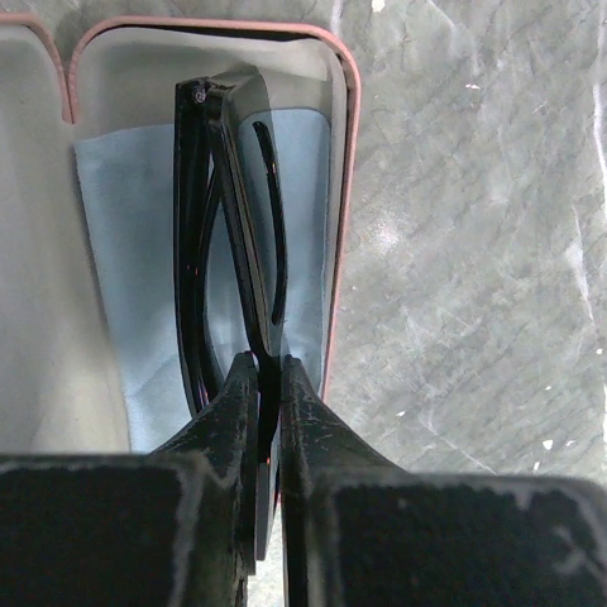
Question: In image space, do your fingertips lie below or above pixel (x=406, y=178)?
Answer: In the frame, the fingertips are below pixel (x=406, y=178).

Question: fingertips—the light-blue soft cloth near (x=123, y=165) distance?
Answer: The straight-line distance between the gripper tips and the light-blue soft cloth near (x=123, y=165) is 7.3 cm.

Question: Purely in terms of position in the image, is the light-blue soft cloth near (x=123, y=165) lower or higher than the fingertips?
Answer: The light-blue soft cloth near (x=123, y=165) is higher in the image.

